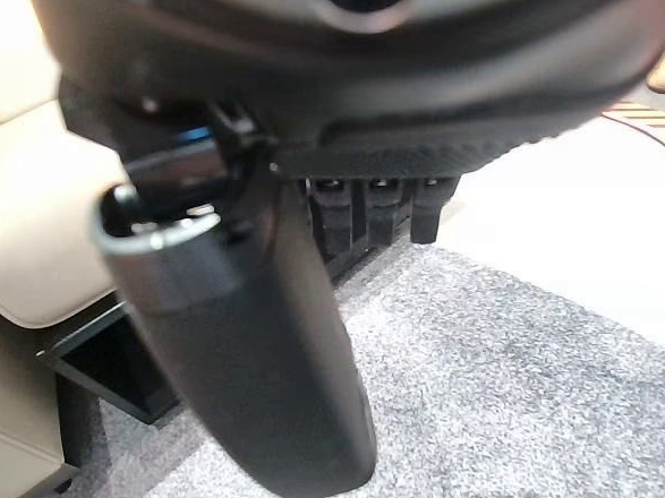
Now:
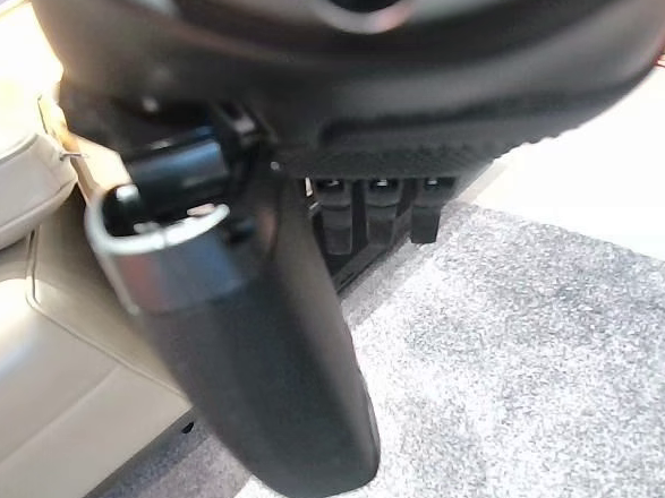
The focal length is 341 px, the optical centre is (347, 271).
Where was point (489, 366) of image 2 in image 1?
[428, 431]
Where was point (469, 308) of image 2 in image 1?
[413, 358]
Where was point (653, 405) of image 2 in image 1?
[602, 493]
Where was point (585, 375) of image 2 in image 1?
[530, 449]
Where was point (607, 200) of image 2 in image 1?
[561, 251]
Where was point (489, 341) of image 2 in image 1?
[431, 400]
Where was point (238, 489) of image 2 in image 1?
out of view
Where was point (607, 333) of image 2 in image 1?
[556, 400]
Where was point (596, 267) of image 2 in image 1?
[547, 323]
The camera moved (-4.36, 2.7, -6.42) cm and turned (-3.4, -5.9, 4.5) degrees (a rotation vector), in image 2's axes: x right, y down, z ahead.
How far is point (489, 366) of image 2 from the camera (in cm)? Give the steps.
In image 1: (428, 431)
Lens distortion: small
Corrected for the turn = (428, 431) rotated by (3.4, 5.9, -4.5) degrees = (475, 403)
Shift in y = 403 - 366 = 37 px
Pixels from centre = 403 - 271 = 132 px
Depth = (focal length · move down - pixels from centre · move ahead) / shift = (341 · 2.7 - 132 · (-6.42)) / 37 = (920.7 - (-847.44)) / 37 = 1768.14 / 37 = 47.8 cm
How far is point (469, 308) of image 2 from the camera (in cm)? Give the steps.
In image 1: (413, 358)
Lens distortion: small
Corrected for the turn = (413, 358) rotated by (3.4, 5.9, -4.5) degrees = (455, 332)
Shift in y = 332 - 308 = 24 px
Pixels from centre = 332 - 271 = 61 px
Depth = (focal length · move down - pixels from centre · move ahead) / shift = (341 · 2.7 - 61 · (-6.42)) / 24 = (920.7 - (-391.62)) / 24 = 1312.32 / 24 = 54.7 cm
